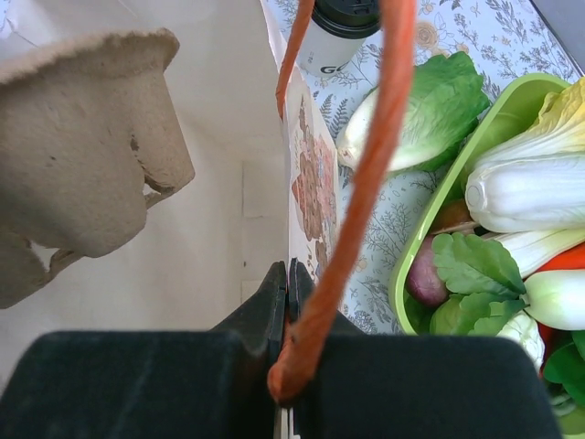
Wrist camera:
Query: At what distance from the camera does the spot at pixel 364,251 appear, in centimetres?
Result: 42.9
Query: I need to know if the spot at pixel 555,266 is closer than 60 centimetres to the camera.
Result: Yes
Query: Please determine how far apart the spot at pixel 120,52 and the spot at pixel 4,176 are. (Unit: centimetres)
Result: 4.2
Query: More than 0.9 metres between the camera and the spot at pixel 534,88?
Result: No
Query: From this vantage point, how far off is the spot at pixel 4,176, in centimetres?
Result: 7.5
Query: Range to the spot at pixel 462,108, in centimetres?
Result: 37.4
